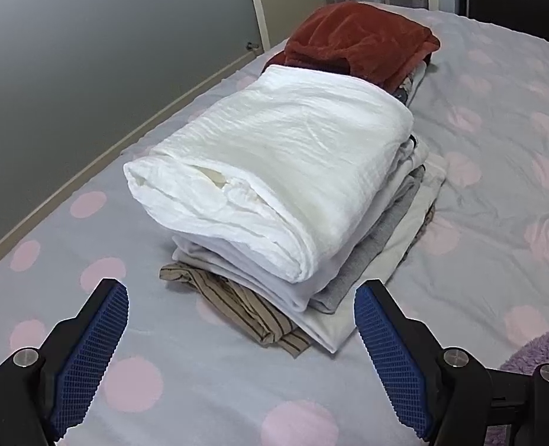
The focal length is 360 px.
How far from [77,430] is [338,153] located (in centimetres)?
42.0

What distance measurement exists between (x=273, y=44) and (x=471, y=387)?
1.960 meters

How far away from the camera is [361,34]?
566 millimetres

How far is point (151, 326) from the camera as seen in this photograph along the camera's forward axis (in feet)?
1.343

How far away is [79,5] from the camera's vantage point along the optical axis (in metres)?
1.034

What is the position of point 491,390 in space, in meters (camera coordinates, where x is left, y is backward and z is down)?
(-0.053, -0.070, 0.042)

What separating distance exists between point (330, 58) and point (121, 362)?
527mm

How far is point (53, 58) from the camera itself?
1061 millimetres

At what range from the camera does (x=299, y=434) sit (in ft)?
1.037

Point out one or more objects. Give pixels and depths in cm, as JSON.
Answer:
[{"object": "folded white garment", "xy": [275, 164], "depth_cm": 33.8}, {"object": "striped brown garment", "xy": [240, 306], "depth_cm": 38.1}, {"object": "rust-red fleece", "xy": [358, 37], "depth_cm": 56.0}]

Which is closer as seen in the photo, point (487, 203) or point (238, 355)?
point (238, 355)

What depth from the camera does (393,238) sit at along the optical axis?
1.408ft

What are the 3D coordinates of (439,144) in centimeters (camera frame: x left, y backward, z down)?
(-28.0, -55.6, -12.4)

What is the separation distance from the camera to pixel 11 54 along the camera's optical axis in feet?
3.016

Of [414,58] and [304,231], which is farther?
[414,58]

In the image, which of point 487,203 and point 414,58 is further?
point 414,58

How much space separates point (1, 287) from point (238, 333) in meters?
0.423

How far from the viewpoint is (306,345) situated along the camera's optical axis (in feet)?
1.212
